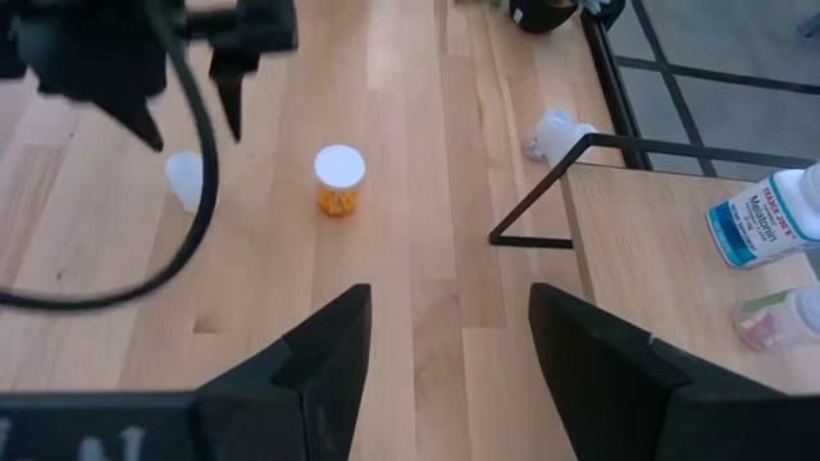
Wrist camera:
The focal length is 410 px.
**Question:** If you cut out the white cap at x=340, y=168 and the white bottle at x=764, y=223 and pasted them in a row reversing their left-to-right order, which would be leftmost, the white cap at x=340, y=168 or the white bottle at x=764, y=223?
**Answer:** the white bottle

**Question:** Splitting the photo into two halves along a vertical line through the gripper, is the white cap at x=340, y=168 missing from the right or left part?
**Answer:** right

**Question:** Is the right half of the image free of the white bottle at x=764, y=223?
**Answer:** no

